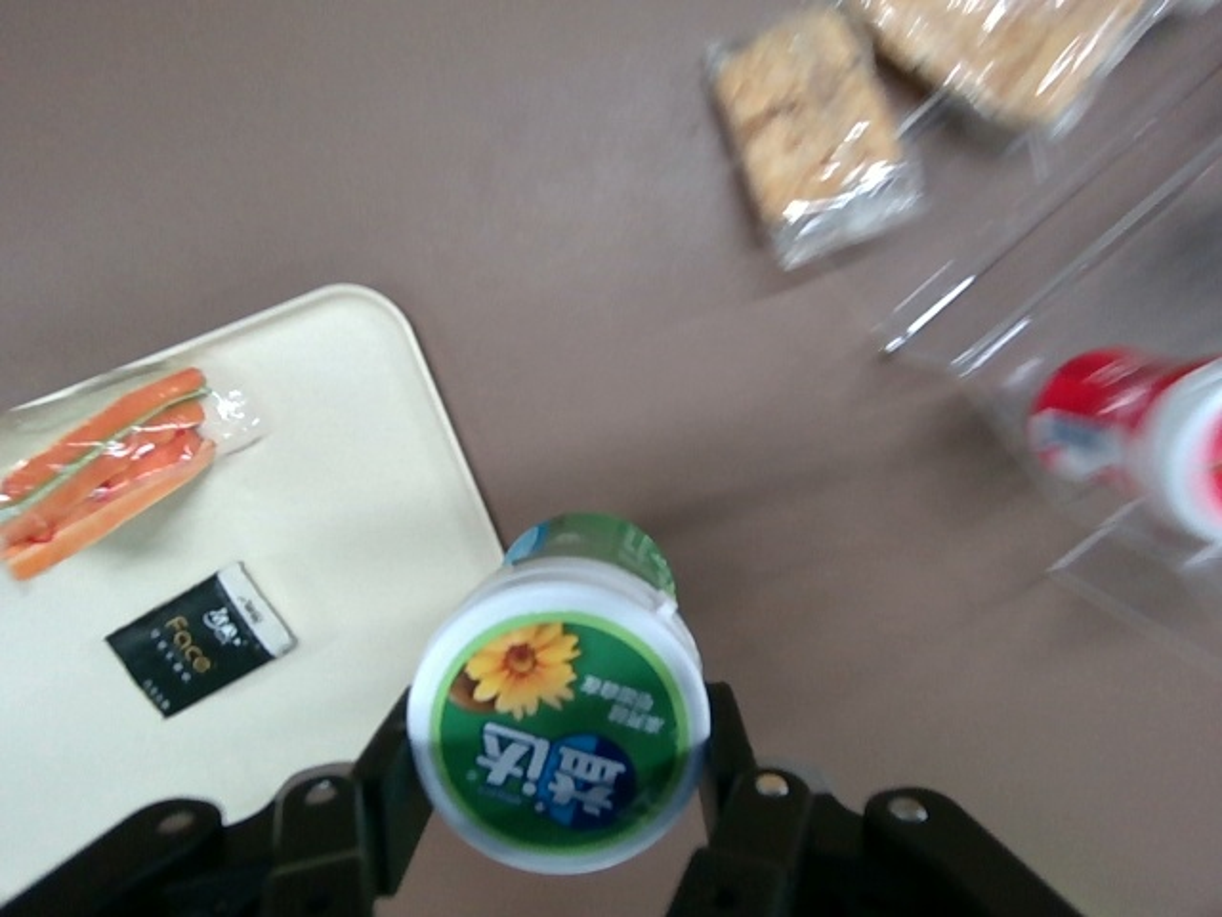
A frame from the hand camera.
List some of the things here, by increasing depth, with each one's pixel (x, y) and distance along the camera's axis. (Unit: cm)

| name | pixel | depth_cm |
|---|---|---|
| clear plastic container | [1098, 369] | 26.3 |
| wrapped cracker | [1020, 65] | 30.9 |
| wrapped cracker | [812, 130] | 31.4 |
| orange crab stick pack | [81, 467] | 31.6 |
| white tray | [359, 512] | 39.0 |

